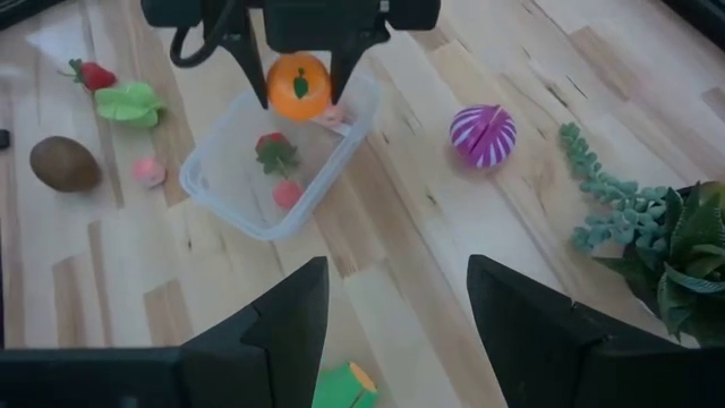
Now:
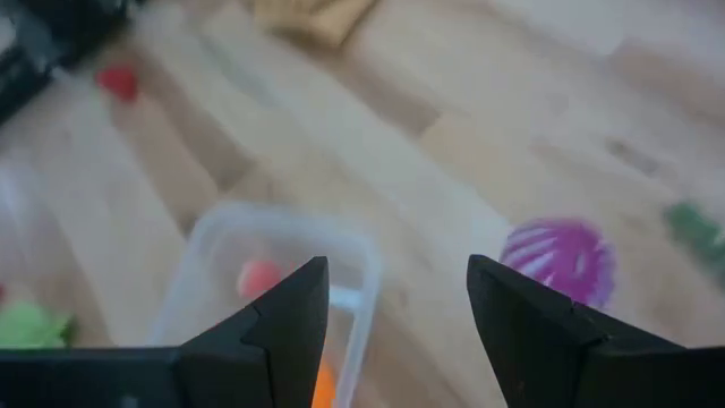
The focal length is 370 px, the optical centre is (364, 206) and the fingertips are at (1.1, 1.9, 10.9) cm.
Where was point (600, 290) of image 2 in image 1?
[500, 150]
